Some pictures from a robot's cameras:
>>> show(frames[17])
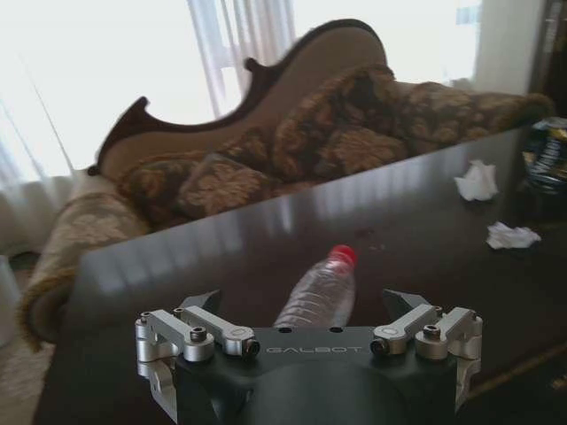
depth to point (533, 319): 0.35 metres.
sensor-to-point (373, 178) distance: 0.69 metres.
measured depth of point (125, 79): 2.03 metres.
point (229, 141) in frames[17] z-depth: 1.66 metres.
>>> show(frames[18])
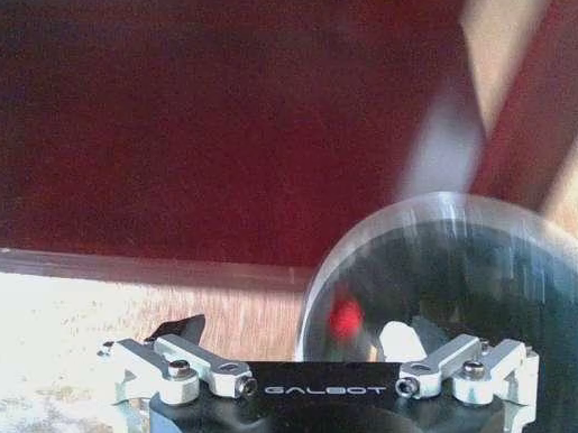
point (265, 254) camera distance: 0.52 metres.
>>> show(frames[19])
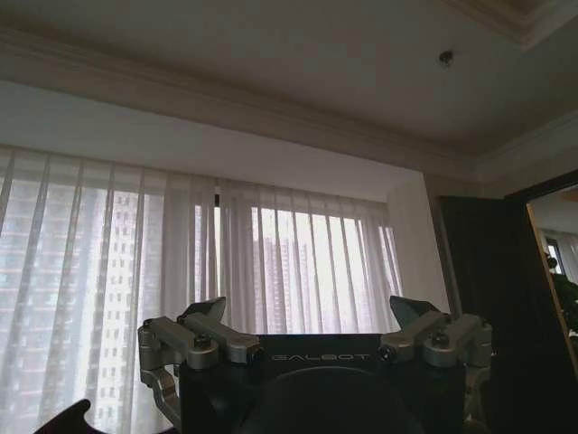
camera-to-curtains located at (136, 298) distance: 2.27 metres.
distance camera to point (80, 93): 1.64 metres.
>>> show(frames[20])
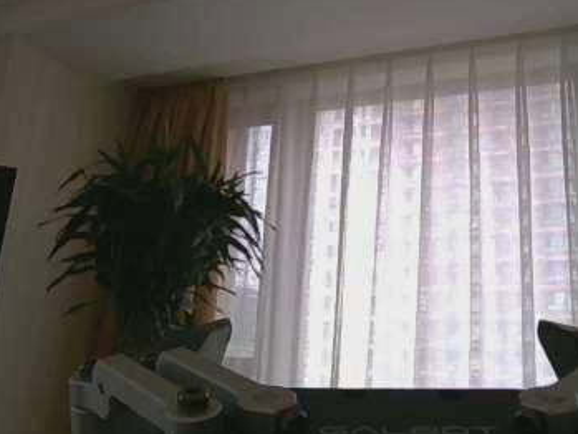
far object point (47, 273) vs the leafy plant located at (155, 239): Point (47, 273).
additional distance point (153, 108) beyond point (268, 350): 0.44 metres.
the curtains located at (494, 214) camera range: 2.45 metres.
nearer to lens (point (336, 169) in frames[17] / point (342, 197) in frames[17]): Point (342, 197) in frames[17].
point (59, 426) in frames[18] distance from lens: 0.49 metres.
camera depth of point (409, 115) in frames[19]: 2.38 metres.
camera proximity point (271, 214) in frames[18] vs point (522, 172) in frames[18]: Point (522, 172) in frames[18].
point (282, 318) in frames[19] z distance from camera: 2.74 metres.
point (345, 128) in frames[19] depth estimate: 2.37 metres.
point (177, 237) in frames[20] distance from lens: 2.21 metres.
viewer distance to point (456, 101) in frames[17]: 1.47 metres.
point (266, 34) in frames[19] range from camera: 1.67 metres.
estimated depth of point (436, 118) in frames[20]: 2.67 metres.
